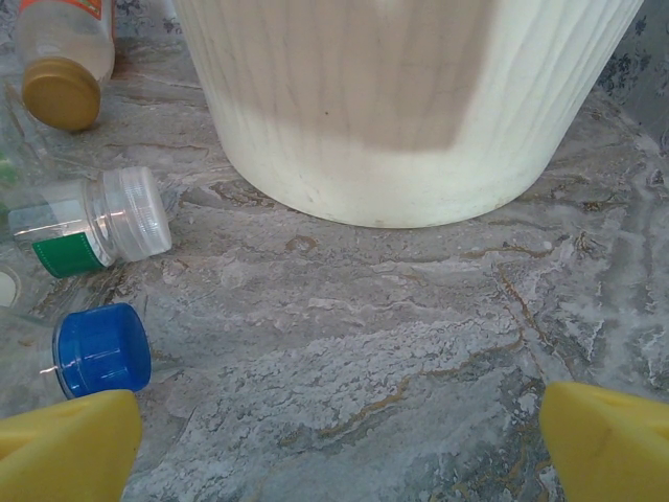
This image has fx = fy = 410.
> If I tell someone to run a cable straight from the camera to one object, which needs more cable, the white cap at column 136, row 208 or the bottle at column 64, row 37?
the bottle
> Pulling a blind down over this picture from the top, which disappears first: the bottle at column 64, row 37 or the white cap at column 136, row 208?
the bottle
> Would the white cap at column 136, row 208 be left of centre in a horizontally flipped copy of this image?
no
> If the bottle at column 64, row 37 gets towed away from the middle of the image, which side goes first, left or right?
left
